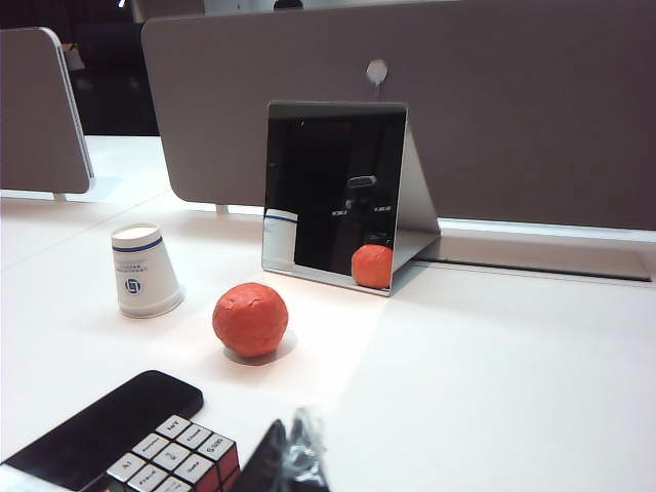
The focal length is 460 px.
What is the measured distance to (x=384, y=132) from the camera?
1.822 ft

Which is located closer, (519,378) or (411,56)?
(519,378)

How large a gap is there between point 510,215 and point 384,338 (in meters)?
0.358

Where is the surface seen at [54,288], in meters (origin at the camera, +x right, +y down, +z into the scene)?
(-0.381, 0.060, 0.640)

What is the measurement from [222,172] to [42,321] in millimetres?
400

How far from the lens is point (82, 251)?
75.7 centimetres

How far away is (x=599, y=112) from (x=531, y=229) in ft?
0.656

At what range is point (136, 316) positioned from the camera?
0.560 m

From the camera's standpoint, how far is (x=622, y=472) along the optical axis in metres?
0.330

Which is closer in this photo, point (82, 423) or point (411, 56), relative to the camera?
point (82, 423)

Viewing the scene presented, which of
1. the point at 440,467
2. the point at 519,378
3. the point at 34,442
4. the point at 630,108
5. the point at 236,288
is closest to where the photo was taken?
the point at 440,467

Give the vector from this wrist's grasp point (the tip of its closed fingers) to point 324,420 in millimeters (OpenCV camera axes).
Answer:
(1, 110, 294)

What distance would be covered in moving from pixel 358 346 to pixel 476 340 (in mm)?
123

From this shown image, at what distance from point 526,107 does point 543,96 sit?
2.5 cm

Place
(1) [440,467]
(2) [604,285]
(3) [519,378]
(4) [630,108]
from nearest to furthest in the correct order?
(1) [440,467] → (3) [519,378] → (2) [604,285] → (4) [630,108]

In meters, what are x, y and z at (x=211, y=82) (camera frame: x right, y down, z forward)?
(-0.207, -0.274, 0.791)

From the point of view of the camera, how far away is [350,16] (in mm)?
684

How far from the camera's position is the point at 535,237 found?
73.0cm

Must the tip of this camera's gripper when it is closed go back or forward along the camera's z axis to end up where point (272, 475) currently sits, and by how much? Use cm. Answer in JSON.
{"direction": "back", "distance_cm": 1.7}

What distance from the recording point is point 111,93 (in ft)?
6.272

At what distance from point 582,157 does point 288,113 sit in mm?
421

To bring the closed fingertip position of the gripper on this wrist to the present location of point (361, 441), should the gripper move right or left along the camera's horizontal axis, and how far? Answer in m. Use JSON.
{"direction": "right", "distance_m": 0.031}

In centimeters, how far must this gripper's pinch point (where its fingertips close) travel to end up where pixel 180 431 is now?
24.7

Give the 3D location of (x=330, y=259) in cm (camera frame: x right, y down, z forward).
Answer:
(-0.4, 2.0, 61.3)

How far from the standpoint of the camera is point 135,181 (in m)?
1.148

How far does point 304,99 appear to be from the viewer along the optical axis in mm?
756

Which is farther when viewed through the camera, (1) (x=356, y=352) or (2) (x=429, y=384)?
(1) (x=356, y=352)
